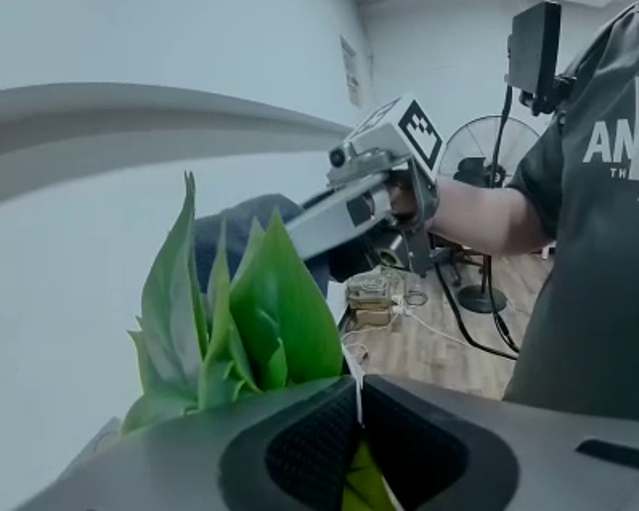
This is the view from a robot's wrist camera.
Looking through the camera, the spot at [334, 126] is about 151 centimeters away.
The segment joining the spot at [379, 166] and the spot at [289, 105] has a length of 96 centimeters.
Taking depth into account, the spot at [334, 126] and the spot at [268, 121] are 60 centimeters apart.
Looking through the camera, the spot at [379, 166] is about 19 centimeters away.
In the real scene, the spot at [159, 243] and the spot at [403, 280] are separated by 198 centimeters, point to point.
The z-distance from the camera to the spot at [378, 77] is 223 centimeters.
